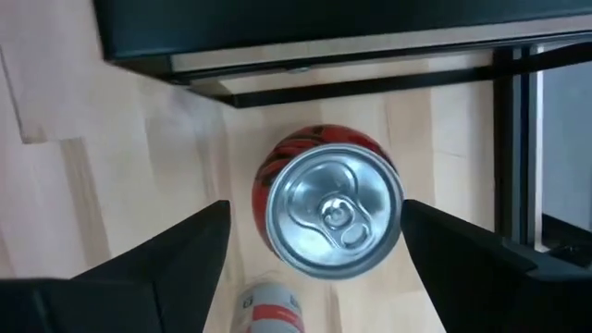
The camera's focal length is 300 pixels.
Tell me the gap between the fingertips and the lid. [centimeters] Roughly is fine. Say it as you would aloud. One centimetre.
